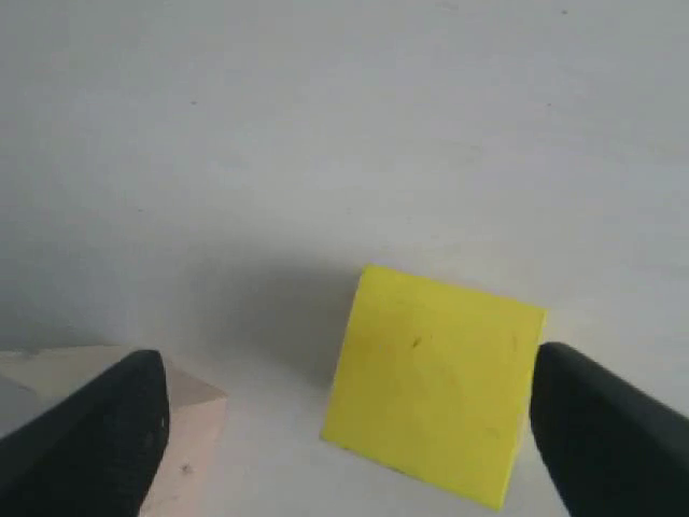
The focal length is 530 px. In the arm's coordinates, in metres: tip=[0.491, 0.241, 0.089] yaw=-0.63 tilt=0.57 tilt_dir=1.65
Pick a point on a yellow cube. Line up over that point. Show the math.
Yellow cube: at (430, 383)
Going straight down, the gripper lands at: (405, 355)
Error right in the picture ~ 0.008 m
Error up in the picture ~ -0.008 m
Picture right, in the arm's axes = (cos(yaw), sin(yaw)) = (cos(-0.63), sin(-0.63)) = (0.808, -0.589)
Picture up, in the arm's axes = (-sin(yaw), cos(yaw)) = (0.589, 0.808)
Move = error right * picture right + error up * picture up = 0.008 * (0.808, -0.589) + (-0.008) * (0.589, 0.808) = (0.002, -0.011) m
Goal = tip + move = (0.491, 0.241) + (0.002, -0.011) = (0.493, 0.230) m
Distance to move = sqrt(0.002**2 + (-0.011)**2) = 0.011 m
Lined up to begin with (within 0.02 m)? 0.011 < 0.02, so yes
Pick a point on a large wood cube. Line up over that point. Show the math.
Large wood cube: at (190, 431)
Going straight down, the gripper lands at: (405, 355)
Error right in the picture ~ -0.106 m
Error up in the picture ~ -0.045 m
Picture right, in the arm's axes = (cos(yaw), sin(yaw)) = (cos(-0.63), sin(-0.63)) = (0.808, -0.589)
Picture up, in the arm's axes = (-sin(yaw), cos(yaw)) = (0.589, 0.808)
Move = error right * picture right + error up * picture up = -0.106 * (0.808, -0.589) + (-0.045) * (0.589, 0.808) = (-0.112, 0.026) m
Goal = tip + move = (0.491, 0.241) + (-0.112, 0.026) = (0.379, 0.267) m
Distance to move = sqrt((-0.112)**2 + 0.026**2) = 0.115 m
Lined up to begin with (within 0.02 m)? 0.115 >= 0.02, so no
